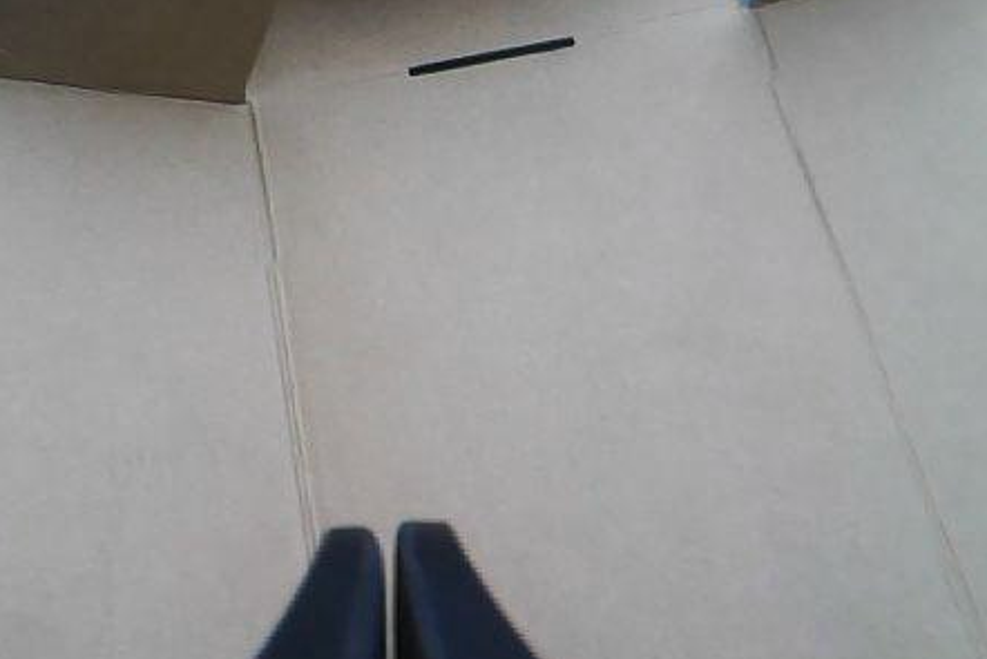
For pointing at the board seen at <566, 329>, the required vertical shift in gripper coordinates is down.
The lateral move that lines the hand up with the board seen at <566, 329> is 60 millimetres to the right.
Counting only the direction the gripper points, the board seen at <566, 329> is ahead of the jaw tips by 222 millimetres.
